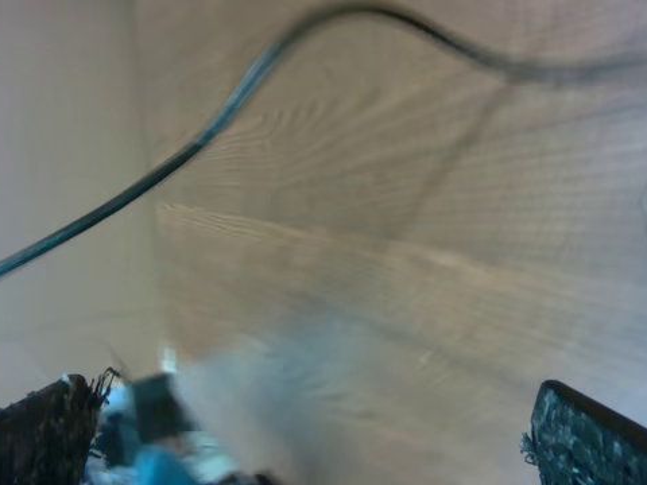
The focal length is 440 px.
Input: Say whether the point at (496, 338) sits closer to the lens than the point at (178, 28) does. Return a boolean.
Output: True
Input: How far back from the lens is the point at (503, 422)? Measure in inches.
Output: 11.4 inches
Input: the camera and the point at (69, 334) more than 10 inches apart? Return a boolean.
Output: True
